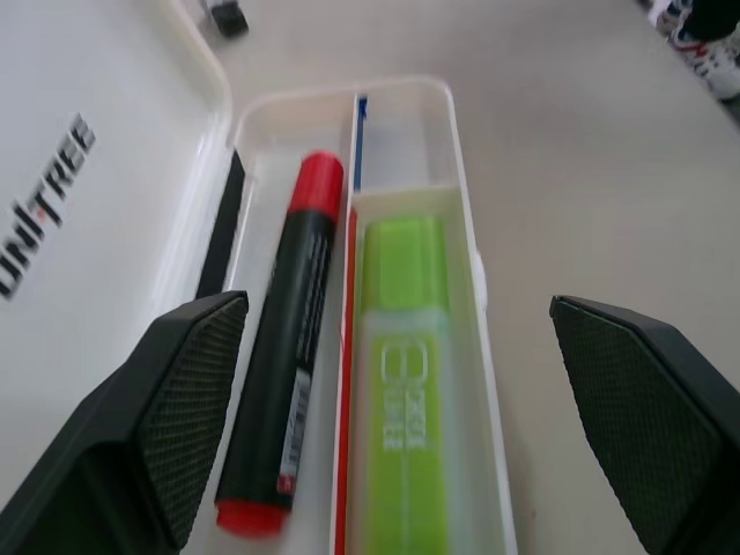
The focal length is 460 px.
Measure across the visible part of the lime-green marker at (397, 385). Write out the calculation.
Actual size ≈ 2.3 cm
Edges: (356, 385), (441, 385)
Apparent size = 441 − 356 = 85 px
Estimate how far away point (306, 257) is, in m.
0.148
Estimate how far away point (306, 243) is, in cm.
15.0
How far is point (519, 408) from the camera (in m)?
0.115
